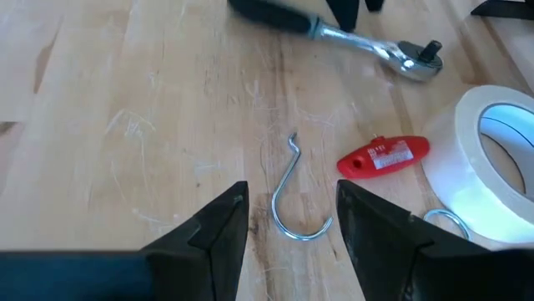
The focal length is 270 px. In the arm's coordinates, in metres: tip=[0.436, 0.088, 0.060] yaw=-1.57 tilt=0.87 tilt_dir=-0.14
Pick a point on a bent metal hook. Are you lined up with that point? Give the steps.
Bent metal hook: pixel (274, 204)
Going straight down, the gripper lands at: (265, 229)
Gap right in the image: about 0.006 m
Gap up in the image: about 0.016 m
Image right, in the arm's axes = (cos(yaw), sin(yaw)) = (cos(-1.57), sin(-1.57)) = (0.001, -1.000)
Image up, in the arm's axes = (-sin(yaw), cos(yaw)) = (1.000, 0.001)
Move = gap right * image right + gap up * image up = 0.006 * (0.001, -1.000) + 0.016 * (1.000, 0.001) = (0.016, -0.006) m
Target = tip + move = (0.436, 0.088) + (0.016, -0.006) = (0.452, 0.082) m
Length of the move = sqrt(0.016^2 + (-0.006)^2) = 0.017 m
Lined up (within 0.02 m)? 0.017 < 0.02, so yes
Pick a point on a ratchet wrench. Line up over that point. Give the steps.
Ratchet wrench: pixel (335, 31)
Going straight down, the gripper lands at: (265, 229)
Gap right in the image: about 0.058 m
Gap up in the image: about 0.169 m
Image right, in the arm's axes = (cos(yaw), sin(yaw)) = (cos(-1.57), sin(-1.57)) = (0.001, -1.000)
Image up, in the arm's axes = (-sin(yaw), cos(yaw)) = (1.000, 0.001)
Move = gap right * image right + gap up * image up = 0.058 * (0.001, -1.000) + 0.169 * (1.000, 0.001) = (0.169, -0.058) m
Target = tip + move = (0.436, 0.088) + (0.169, -0.058) = (0.605, 0.030) m
Length of the move = sqrt(0.169^2 + (-0.058)^2) = 0.179 m
Already lined up (within 0.02 m)? 0.179 >= 0.02, so no
